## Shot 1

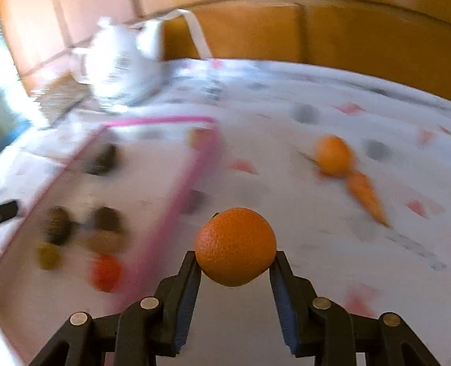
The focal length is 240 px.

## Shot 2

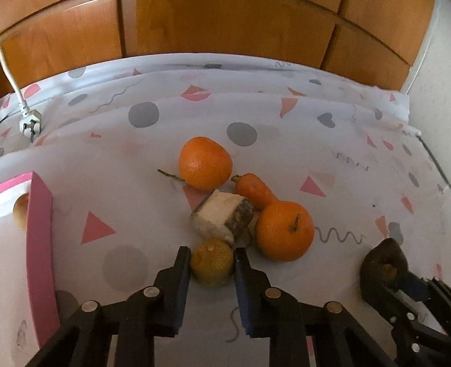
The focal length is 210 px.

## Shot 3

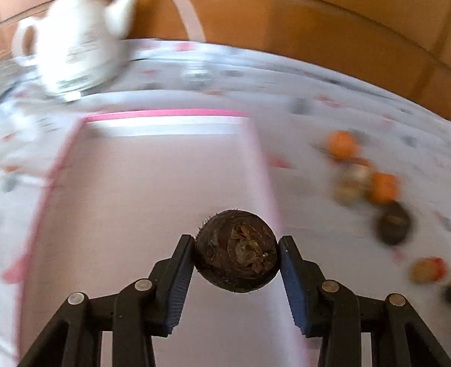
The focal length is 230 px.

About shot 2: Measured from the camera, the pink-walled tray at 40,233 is 8.9 centimeters away.
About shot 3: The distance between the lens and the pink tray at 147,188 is 20.1 centimeters.
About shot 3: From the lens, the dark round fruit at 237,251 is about 10.2 centimeters away.
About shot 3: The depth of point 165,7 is 33.2 centimeters.
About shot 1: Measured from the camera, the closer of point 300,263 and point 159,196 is point 300,263.
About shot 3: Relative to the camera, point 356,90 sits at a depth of 40.3 centimeters.
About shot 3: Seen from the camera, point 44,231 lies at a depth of 14.4 centimeters.
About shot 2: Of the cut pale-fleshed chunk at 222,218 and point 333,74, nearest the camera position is the cut pale-fleshed chunk at 222,218.
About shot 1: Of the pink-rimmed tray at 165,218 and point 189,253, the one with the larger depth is the pink-rimmed tray at 165,218.
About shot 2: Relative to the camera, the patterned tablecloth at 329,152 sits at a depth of 21.3 centimeters.
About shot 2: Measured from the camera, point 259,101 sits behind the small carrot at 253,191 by 6.8 centimeters.
